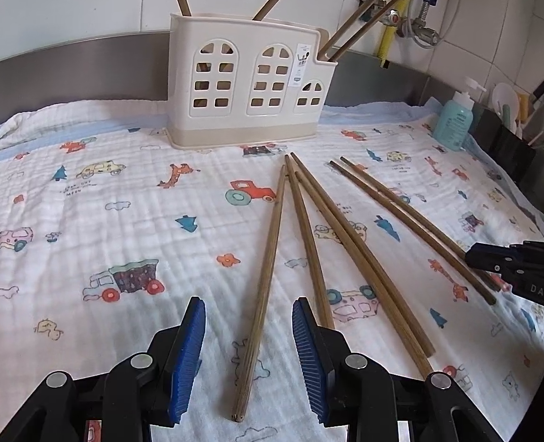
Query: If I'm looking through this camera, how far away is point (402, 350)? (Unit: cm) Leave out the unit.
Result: 16.6
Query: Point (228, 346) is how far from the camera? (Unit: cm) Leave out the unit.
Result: 15.1
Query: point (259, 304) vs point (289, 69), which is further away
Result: point (289, 69)
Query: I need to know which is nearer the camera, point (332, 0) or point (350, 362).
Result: point (350, 362)
